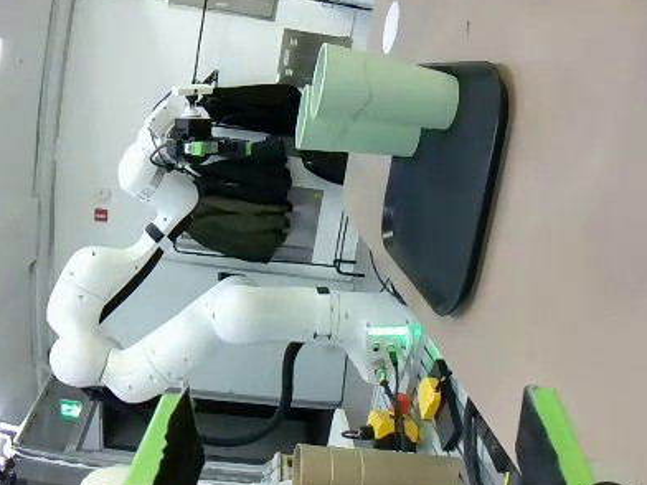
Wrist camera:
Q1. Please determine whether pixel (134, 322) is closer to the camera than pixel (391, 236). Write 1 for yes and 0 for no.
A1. 0

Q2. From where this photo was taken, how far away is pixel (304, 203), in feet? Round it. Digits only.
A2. 15

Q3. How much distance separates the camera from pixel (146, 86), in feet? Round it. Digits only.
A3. 14

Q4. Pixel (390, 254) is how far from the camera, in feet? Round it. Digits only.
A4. 3

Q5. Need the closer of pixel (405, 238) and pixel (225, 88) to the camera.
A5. pixel (405, 238)

